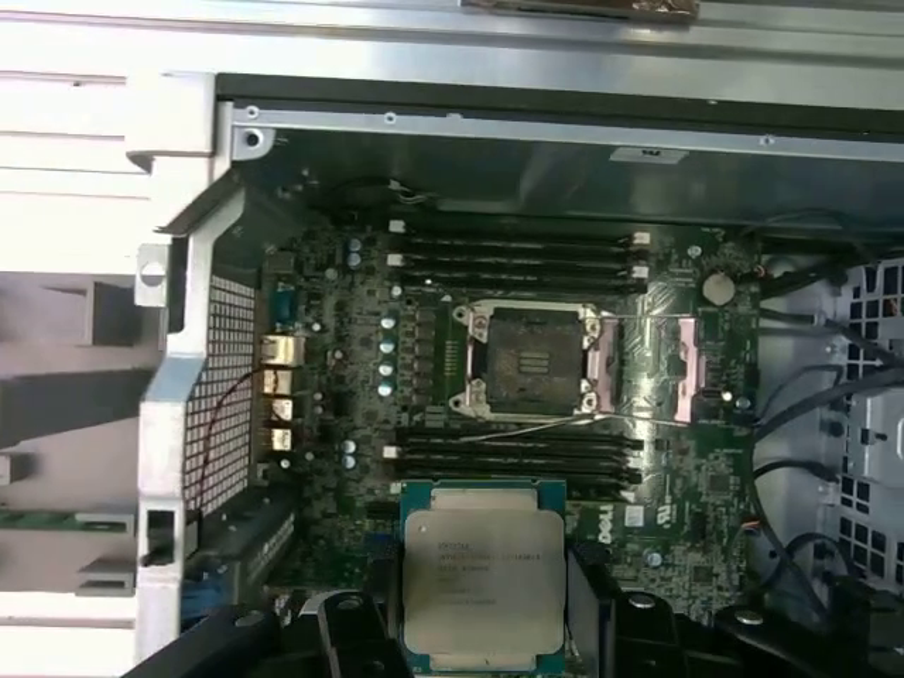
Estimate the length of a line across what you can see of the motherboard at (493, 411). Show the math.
Physical size ≈ 30.3 cm
Edges: (265, 398), (750, 426)
Size in the image = √((750 − 265)² + (426 − 398)²) = 486 px
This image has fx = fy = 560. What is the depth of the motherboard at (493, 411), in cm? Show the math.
Distance = focal length × physical size / size in the image = 560 × 30.3 / 486 = 34.9 cm
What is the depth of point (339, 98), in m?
0.201
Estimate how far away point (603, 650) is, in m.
0.109
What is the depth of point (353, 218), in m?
0.352
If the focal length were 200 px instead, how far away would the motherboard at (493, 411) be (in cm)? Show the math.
Distance = focal length × physical size / size in the image = 200 × 30.3 / 486 = 12.5 cm
